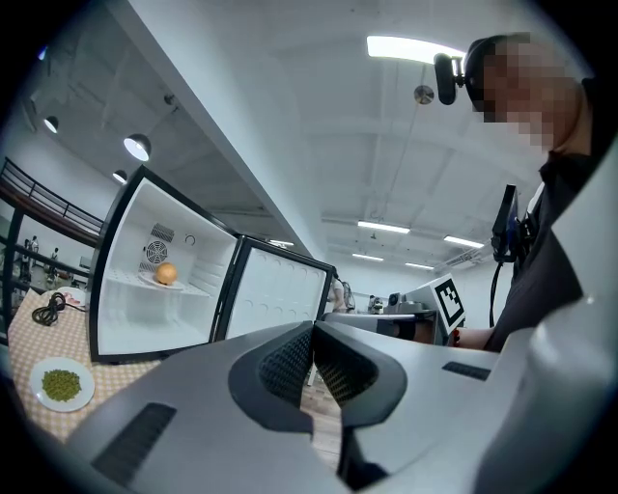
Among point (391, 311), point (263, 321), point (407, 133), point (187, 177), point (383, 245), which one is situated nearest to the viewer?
point (391, 311)

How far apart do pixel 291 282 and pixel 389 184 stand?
3.270 meters

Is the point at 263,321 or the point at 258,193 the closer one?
the point at 263,321

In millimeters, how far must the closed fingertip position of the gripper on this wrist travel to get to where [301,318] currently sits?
533

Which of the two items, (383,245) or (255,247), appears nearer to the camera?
(255,247)

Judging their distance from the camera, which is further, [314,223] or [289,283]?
[314,223]

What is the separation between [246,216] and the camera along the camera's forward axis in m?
3.973

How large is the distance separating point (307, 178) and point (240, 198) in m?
1.680

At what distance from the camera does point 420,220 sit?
11.368 feet

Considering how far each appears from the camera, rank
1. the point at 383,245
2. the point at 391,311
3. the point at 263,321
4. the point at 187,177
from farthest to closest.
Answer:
the point at 383,245
the point at 187,177
the point at 263,321
the point at 391,311

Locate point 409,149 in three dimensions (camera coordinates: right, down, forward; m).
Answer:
(1.735, -1.728, 1.982)

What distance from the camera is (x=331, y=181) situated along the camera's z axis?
3.260 m

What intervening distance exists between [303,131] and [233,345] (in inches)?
122.40

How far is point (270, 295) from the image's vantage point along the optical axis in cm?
54.2

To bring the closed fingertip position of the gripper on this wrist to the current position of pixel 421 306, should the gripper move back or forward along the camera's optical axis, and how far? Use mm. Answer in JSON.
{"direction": "forward", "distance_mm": 46}

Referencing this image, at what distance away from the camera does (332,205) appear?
399.7cm

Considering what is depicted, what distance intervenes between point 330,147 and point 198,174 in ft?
9.611

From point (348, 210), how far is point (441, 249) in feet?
12.372

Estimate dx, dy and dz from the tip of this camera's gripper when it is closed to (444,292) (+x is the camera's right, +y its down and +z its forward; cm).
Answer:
(16.6, 0.6, 3.6)

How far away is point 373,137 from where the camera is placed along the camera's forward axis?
6.734ft

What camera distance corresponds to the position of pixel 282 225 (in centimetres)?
285.8

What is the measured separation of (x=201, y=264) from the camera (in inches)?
20.96

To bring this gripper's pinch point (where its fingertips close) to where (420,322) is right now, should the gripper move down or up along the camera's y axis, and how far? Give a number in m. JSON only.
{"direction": "down", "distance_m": 0.040}

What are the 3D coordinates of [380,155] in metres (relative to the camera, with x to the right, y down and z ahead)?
(1.311, -1.719, 2.320)

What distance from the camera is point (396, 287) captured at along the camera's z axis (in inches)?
213.14

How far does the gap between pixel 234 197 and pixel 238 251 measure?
343.6cm

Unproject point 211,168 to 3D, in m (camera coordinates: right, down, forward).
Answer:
(-2.006, -1.609, 2.422)
